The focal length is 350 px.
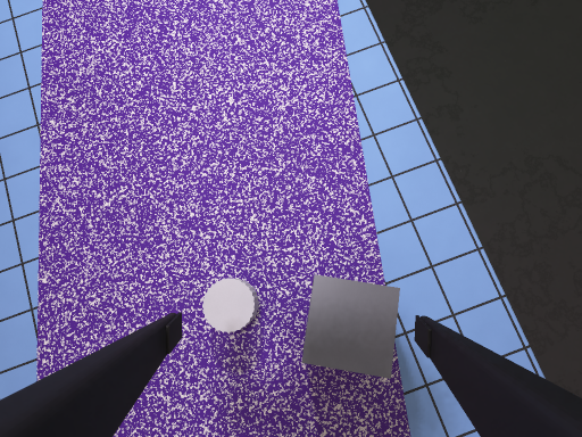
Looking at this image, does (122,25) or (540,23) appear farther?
(540,23)

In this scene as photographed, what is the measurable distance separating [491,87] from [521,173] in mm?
279

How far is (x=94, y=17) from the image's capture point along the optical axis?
1.118ft

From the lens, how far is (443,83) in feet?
3.55

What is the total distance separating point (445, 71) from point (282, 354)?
1.10 metres

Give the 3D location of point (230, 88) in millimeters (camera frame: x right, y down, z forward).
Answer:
(-55, -117, 320)

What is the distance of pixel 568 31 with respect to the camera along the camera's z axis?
3.589 ft

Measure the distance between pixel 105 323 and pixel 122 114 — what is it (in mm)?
182

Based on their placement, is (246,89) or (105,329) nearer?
(105,329)

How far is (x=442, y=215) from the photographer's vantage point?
0.957 ft

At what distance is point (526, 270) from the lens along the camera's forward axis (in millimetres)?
970

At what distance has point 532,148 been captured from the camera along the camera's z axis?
1.03 metres

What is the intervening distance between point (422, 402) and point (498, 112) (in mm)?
1050

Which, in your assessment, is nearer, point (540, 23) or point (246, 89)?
point (246, 89)

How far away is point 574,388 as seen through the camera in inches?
35.83

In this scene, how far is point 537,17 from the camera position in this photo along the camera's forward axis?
1108mm

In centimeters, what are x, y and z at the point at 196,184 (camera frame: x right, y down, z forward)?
(-8.1, -2.9, 30.4)
